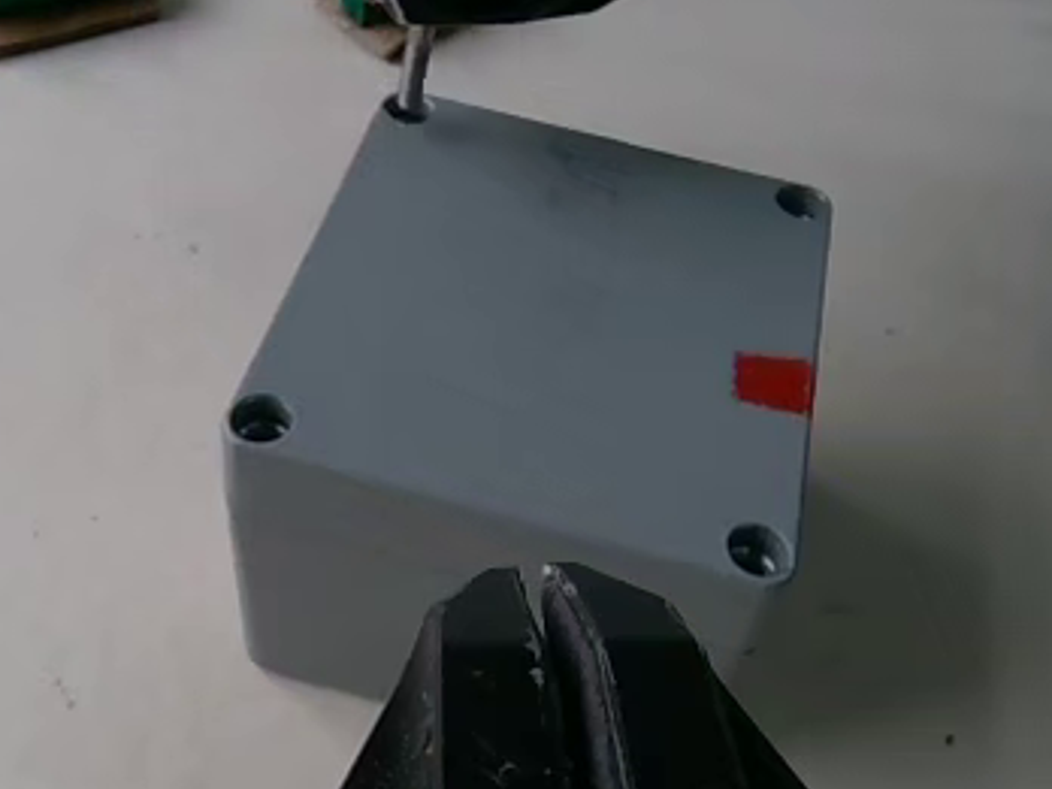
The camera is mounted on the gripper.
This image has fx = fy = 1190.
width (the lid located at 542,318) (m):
0.069
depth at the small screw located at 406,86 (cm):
17.9
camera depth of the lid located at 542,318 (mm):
159
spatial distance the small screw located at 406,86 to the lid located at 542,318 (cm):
4.7
